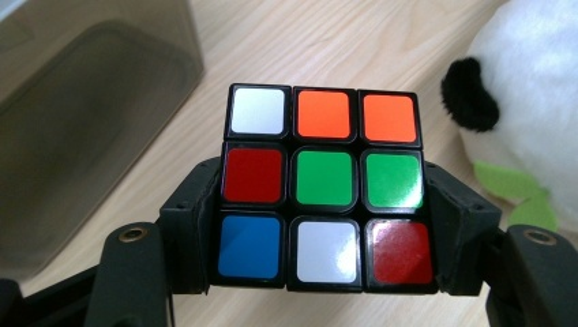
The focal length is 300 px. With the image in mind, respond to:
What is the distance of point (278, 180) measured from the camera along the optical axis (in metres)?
0.079

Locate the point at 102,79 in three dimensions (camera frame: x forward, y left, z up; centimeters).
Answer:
(14.7, 9.3, 4.2)

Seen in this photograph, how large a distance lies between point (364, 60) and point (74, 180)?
0.692 ft

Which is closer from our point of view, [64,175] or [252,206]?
[252,206]

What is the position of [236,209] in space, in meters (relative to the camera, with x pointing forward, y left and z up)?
(0.077, 0.014, -0.012)

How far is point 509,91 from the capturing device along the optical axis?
135 mm

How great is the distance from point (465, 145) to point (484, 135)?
2.4 cm

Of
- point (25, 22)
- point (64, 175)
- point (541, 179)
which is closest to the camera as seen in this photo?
point (25, 22)

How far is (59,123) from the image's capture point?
0.446 feet

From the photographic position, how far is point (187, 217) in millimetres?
66

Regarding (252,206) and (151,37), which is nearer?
(252,206)

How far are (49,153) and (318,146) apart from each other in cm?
13.5

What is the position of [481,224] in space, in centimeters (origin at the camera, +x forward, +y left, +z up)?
(6.6, -4.3, -1.4)

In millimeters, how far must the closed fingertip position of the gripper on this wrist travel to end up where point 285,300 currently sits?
89

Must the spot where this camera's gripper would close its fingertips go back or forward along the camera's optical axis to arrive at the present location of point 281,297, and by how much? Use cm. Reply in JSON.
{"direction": "forward", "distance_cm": 5.4}

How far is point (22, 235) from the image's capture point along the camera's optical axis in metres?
0.152

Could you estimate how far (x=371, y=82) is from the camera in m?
0.223

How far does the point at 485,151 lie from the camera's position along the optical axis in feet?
0.505

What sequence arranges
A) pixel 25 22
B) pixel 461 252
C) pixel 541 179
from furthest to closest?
pixel 541 179
pixel 25 22
pixel 461 252

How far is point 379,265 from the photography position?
72mm

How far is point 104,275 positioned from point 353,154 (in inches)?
2.49

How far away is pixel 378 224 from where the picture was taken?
2.96 inches

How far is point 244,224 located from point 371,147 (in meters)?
0.040

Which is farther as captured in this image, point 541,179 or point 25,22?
point 541,179

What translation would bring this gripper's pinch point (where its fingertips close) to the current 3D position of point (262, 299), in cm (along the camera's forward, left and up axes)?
(5.4, 2.5, -6.9)

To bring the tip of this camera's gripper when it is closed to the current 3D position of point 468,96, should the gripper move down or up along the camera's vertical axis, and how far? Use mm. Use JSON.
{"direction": "up", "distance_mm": 41}

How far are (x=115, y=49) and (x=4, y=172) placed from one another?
0.072 meters
